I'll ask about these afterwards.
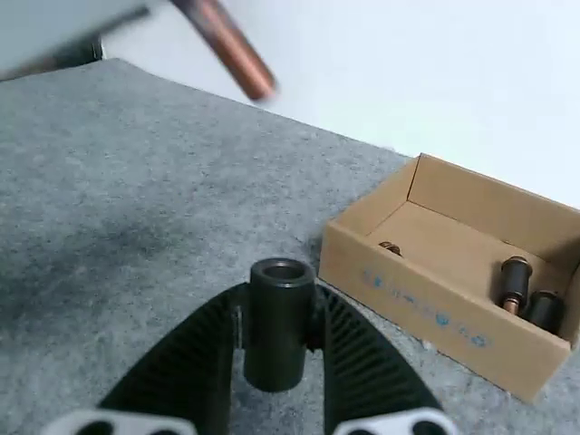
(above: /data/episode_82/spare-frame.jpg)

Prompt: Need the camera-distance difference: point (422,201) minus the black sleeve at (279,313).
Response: The camera's distance to point (422,201) is greater than its distance to the black sleeve at (279,313) by 0.268m.

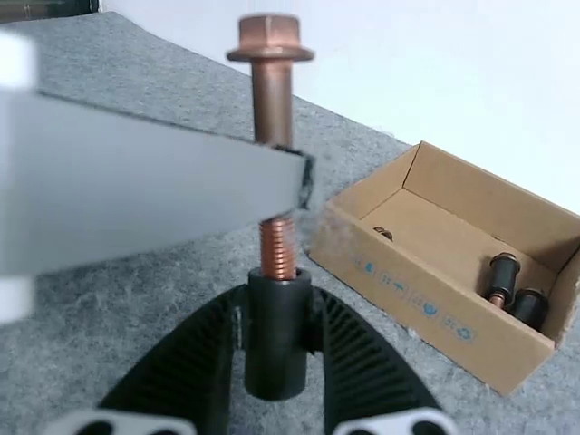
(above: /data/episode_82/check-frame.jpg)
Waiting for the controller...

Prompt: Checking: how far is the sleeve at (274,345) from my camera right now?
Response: From where the picture was taken, the sleeve at (274,345) is about 0.116m away.

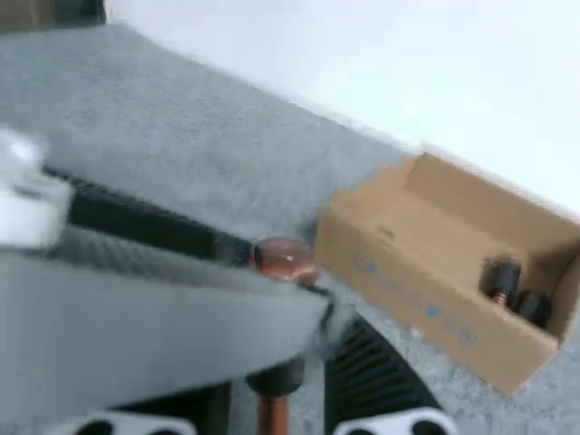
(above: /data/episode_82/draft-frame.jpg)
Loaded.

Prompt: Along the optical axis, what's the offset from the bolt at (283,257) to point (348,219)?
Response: The range offset of point (348,219) beyond the bolt at (283,257) is 0.154m.

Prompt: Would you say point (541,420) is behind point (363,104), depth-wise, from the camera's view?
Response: No.

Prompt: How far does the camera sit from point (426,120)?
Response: Along the camera's viewing axis, point (426,120) is 0.454m out.

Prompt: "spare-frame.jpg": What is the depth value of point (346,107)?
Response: Measured from the camera, point (346,107) is 0.496m away.

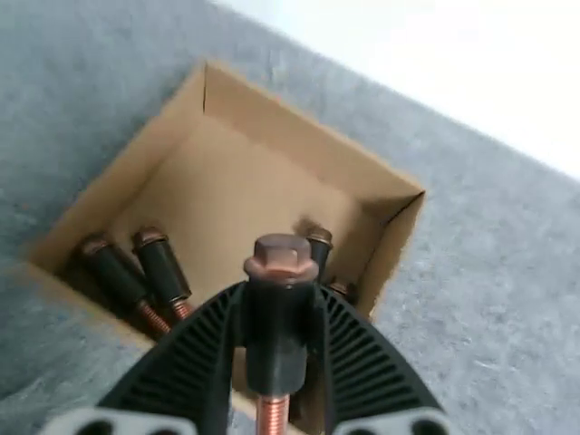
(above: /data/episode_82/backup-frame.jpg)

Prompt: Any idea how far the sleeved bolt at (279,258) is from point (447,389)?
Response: The distance from the sleeved bolt at (279,258) to point (447,389) is 0.201m.

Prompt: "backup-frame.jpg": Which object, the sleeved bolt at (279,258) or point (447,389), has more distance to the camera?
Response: Between the sleeved bolt at (279,258) and point (447,389), the object deeper in the scene is point (447,389).

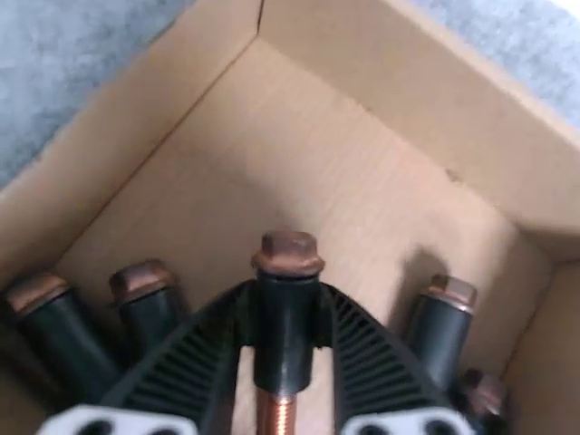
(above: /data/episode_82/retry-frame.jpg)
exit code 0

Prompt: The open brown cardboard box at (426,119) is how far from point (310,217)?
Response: In the real scene, point (310,217) and the open brown cardboard box at (426,119) are separated by 0.053m, point to point.

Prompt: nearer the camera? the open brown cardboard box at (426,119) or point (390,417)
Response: Of the open brown cardboard box at (426,119) and point (390,417), the camera is closer to point (390,417).

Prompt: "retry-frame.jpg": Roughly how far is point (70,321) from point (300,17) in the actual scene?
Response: The Euclidean distance from point (70,321) to point (300,17) measures 0.116m.

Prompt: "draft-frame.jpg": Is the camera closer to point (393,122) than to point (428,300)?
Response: No.

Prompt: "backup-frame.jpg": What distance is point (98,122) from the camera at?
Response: Point (98,122) sits 0.279m from the camera.

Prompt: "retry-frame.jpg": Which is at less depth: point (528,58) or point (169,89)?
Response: Comparing point (528,58) with point (169,89), the nearer to the camera is point (169,89).

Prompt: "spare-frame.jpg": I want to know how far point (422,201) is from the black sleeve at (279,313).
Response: The segment joining point (422,201) and the black sleeve at (279,313) has a length of 0.297m.

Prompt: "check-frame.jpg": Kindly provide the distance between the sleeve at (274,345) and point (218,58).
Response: The sleeve at (274,345) and point (218,58) sit about 0.537m from each other.

